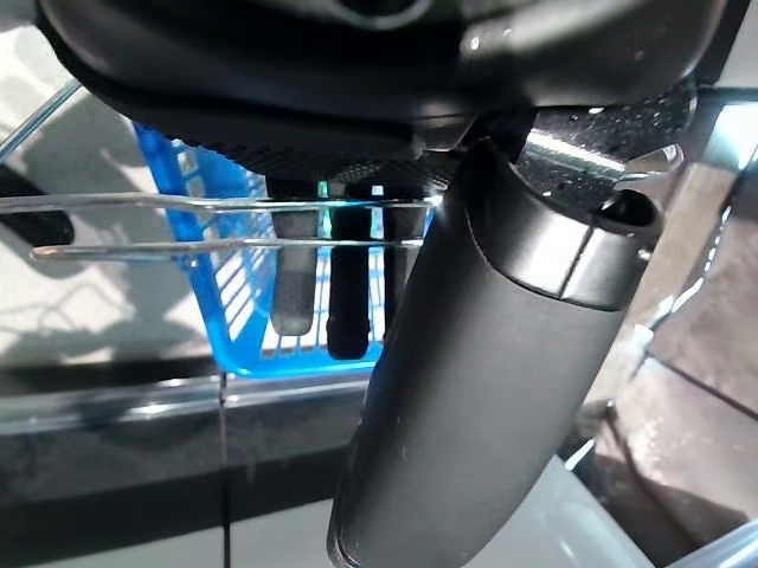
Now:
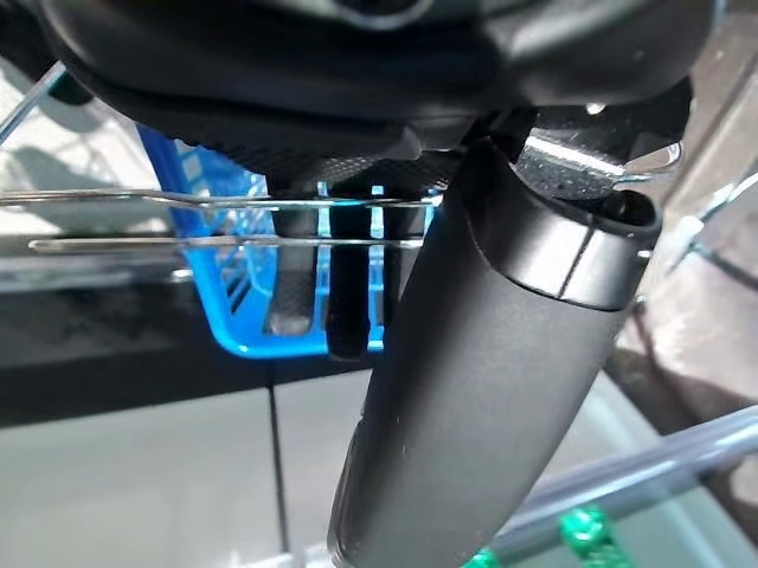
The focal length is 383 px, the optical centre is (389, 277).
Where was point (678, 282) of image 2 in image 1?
[641, 387]
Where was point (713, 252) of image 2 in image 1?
[667, 360]
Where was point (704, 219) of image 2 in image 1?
[653, 328]
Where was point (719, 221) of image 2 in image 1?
[667, 331]
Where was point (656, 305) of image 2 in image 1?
[626, 411]
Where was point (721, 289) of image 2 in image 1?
[684, 393]
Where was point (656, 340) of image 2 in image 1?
[633, 447]
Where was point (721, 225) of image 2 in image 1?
[670, 334]
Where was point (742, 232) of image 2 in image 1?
[689, 342]
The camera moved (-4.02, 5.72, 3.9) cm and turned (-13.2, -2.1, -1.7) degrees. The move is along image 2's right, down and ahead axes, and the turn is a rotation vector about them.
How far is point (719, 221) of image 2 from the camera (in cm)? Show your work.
In image 1: (667, 331)
Lens distortion: small
Corrected for the turn = (667, 331) rotated by (13.2, 2.1, 1.7) degrees = (686, 251)
Parallax in x = 686 - 719 = -33 px
Pixels from centre = 686 - 389 = 297 px
Depth = (focal length × move right - pixels from centre × move ahead) / parallax = (383 × (-4.02) - 297 × 3.9) / (-33) = (-1539.66 - 1158.3) / (-33) = -2697.96 / (-33) = 81.8 cm
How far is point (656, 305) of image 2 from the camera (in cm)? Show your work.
In image 1: (626, 411)
Lens distortion: small
Corrected for the turn = (626, 411) rotated by (13.2, 2.1, 1.7) degrees = (630, 327)
Parallax in x = 630 - 656 = -26 px
Pixels from centre = 630 - 389 = 241 px
Depth = (focal length × move right - pixels from centre × move ahead) / parallax = (383 × (-4.02) - 241 × 3.9) / (-26) = (-1539.66 - 939.9) / (-26) = -2479.56 / (-26) = 95.4 cm
